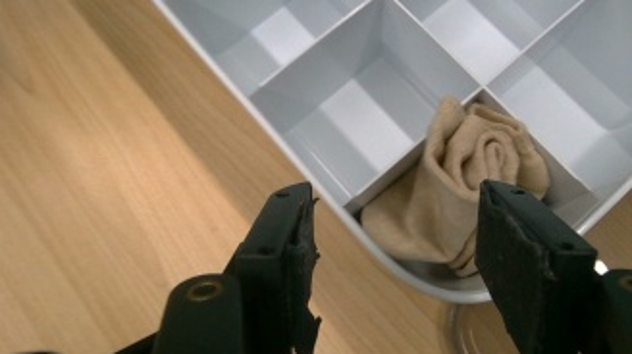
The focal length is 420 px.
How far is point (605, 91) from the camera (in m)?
0.227
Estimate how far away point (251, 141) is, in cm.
23.2
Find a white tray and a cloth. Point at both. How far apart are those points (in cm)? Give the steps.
White tray: at (604, 43), depth ≈ 20.9 cm
Cloth: at (421, 218), depth ≈ 17.1 cm
Offset in the image plane ≈ 12.9 cm
Depth offset = 20.9 - 17.1 = 3.8 cm
Total distance = √(offset in the image plane² + depth offset²) = √(12.9² + 3.8²) = 13.4 cm
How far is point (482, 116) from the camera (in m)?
0.169
